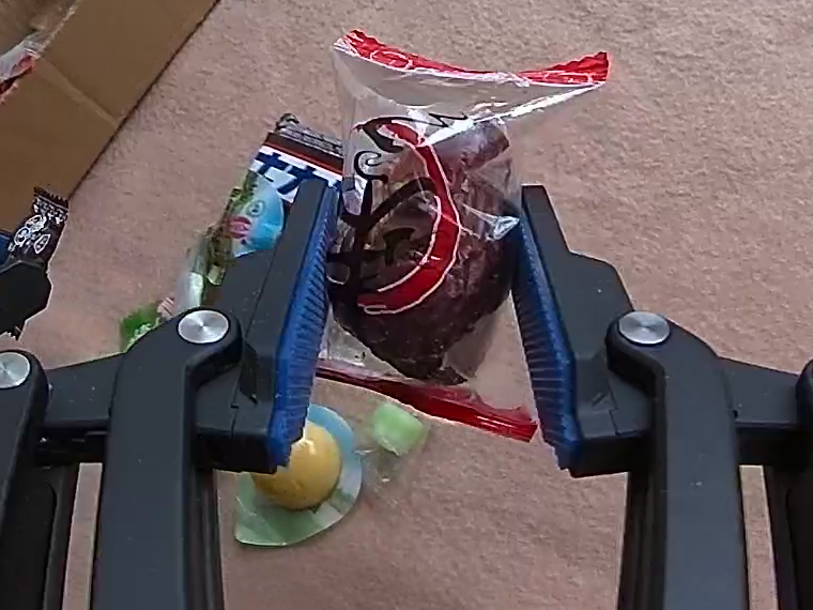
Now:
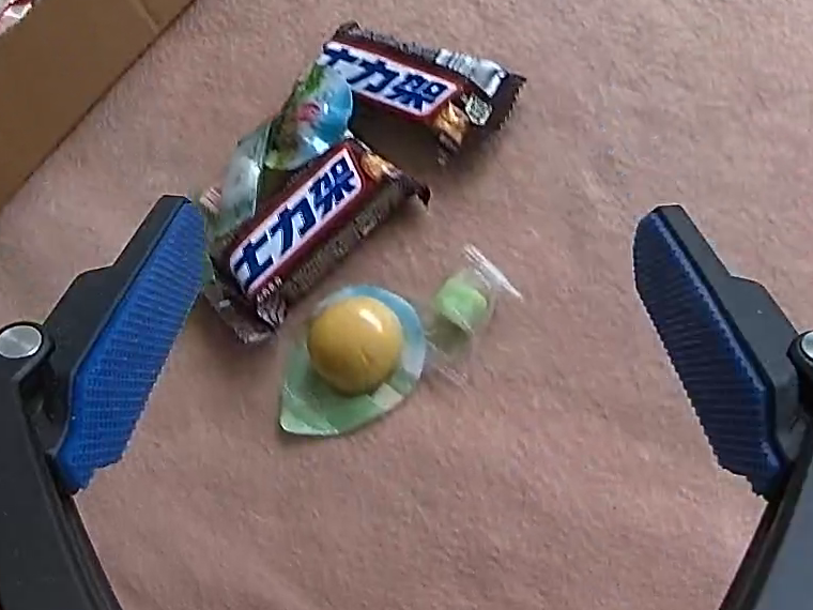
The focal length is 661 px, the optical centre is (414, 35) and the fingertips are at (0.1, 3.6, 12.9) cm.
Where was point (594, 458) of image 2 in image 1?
[528, 582]
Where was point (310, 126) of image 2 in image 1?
[242, 243]
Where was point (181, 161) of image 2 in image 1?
[141, 264]
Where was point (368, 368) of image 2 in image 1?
[303, 489]
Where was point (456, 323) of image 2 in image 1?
[387, 448]
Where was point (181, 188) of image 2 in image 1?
[143, 295]
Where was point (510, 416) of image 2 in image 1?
[446, 538]
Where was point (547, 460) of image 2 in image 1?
[481, 582]
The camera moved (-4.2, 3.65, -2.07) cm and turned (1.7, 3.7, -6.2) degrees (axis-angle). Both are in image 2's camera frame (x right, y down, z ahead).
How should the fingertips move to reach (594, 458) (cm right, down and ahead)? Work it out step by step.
Match in image 1: (528, 582)
Lens distortion: too large to triangulate
Estimated depth ≈ 14.4 cm
Right of the camera ≈ 4.8 cm
Down from the camera ≈ 11.2 cm
Offset = (right, down, depth) − fingertips = (4.8, 11.2, 14.4) − (0.1, 3.6, 12.9) = (4.7, 7.6, 1.5) cm
Would the fingertips close on that exact spot? no
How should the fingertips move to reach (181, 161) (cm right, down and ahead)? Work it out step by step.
Match in image 1: (141, 264)
Lens distortion: too large to triangulate
Estimated depth ≈ 24.8 cm
Right of the camera ≈ -9.3 cm
Down from the camera ≈ 5.0 cm
Offset = (right, down, depth) − fingertips = (-9.3, 5.0, 24.8) − (0.1, 3.6, 12.9) = (-9.4, 1.4, 11.9) cm
Would the fingertips close on that exact spot? no
